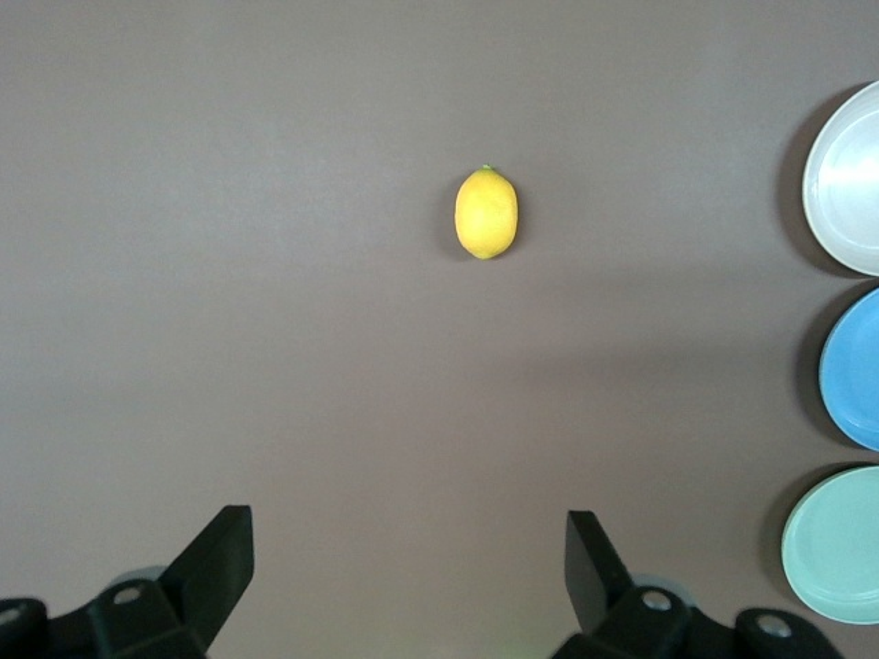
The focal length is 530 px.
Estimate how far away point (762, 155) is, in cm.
54.8
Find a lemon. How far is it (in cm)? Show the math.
Pixel: (486, 209)
Opposite edges: (486, 165), (486, 258)
Size in pixels = 258 - 165 = 93 px
True size: about 9.4 cm
Distance from the camera = focal length * true size / size in pixels = 530 * 9.4 / 93 = 53.6 cm
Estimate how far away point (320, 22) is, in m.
0.540
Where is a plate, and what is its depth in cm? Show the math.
Pixel: (841, 179)
Opposite edges: (840, 106), (840, 262)
Size in pixels = 262 - 106 = 156 px
True size: about 15.3 cm
Distance from the camera = focal length * true size / size in pixels = 530 * 15.3 / 156 = 52.0 cm
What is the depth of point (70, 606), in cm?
67.5
